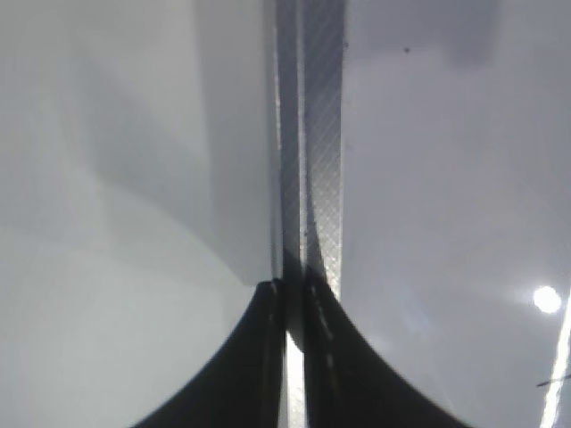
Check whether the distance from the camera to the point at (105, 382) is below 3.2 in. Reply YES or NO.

NO

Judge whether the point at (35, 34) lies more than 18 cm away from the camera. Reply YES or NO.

NO

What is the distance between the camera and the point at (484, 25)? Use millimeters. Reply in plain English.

Measured from the camera, the point at (484, 25) is 140 mm away.

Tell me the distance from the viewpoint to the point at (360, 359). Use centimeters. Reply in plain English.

The camera sees the point at (360, 359) at a depth of 8.0 cm.

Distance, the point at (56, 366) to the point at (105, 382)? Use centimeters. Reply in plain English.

Going straight from the point at (56, 366) to the point at (105, 382) covers 2.0 cm.

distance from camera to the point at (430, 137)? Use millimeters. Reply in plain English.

The camera is separated from the point at (430, 137) by 152 mm.

